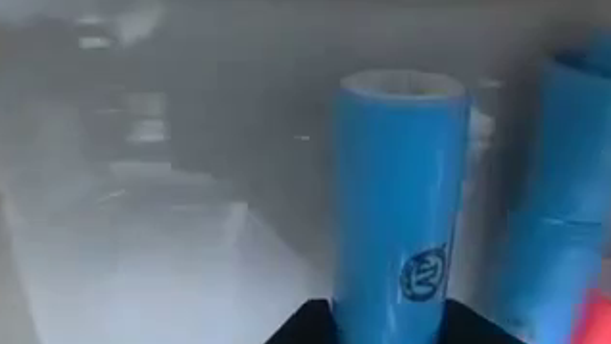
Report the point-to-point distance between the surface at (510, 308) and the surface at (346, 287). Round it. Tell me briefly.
The surface at (510, 308) and the surface at (346, 287) sit about 3 centimetres from each other.
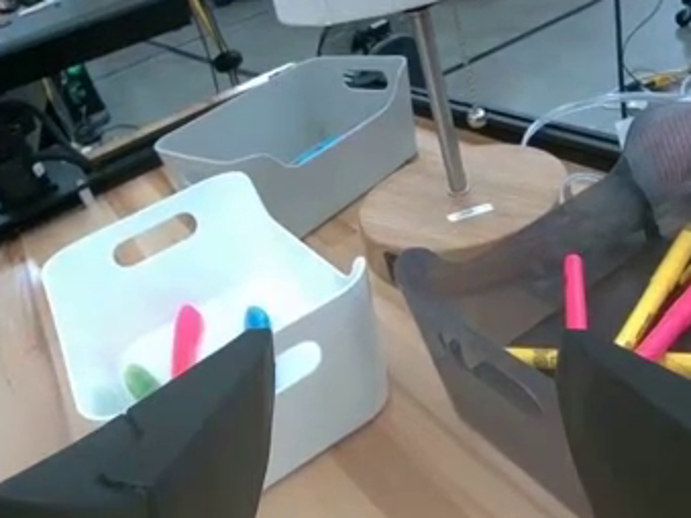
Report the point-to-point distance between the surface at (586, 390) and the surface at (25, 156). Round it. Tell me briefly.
The surface at (586, 390) and the surface at (25, 156) sit about 72 centimetres from each other.
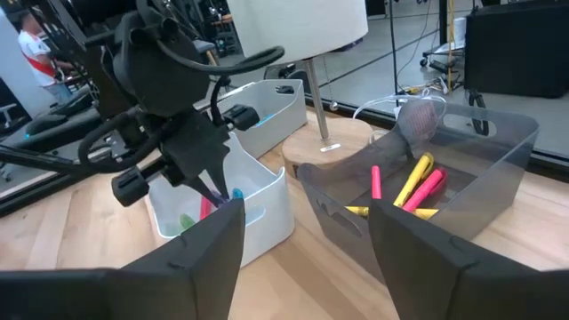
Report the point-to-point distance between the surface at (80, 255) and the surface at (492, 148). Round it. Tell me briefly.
The surface at (80, 255) and the surface at (492, 148) sit about 55 centimetres from each other.
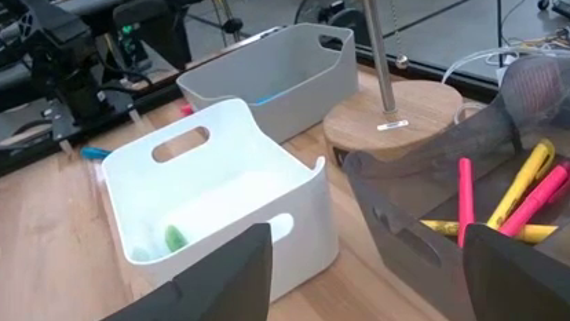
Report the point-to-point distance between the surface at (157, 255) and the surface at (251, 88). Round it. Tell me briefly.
The surface at (157, 255) and the surface at (251, 88) sit about 29 centimetres from each other.
